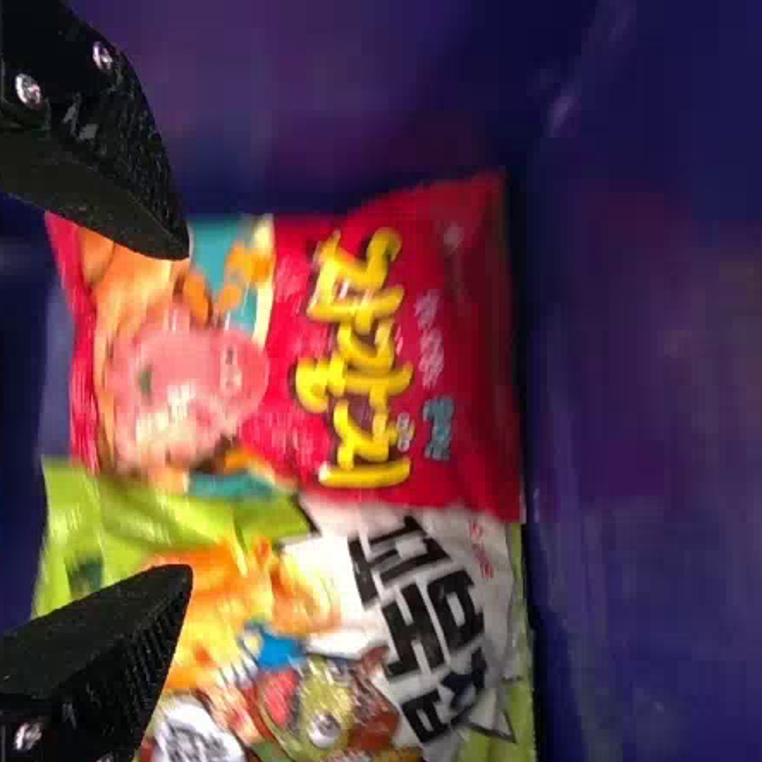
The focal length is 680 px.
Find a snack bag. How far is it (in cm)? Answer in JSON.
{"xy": [327, 356], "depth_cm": 32.7}
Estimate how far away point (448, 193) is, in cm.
34.7
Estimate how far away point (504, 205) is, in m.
0.365
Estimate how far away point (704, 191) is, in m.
0.195
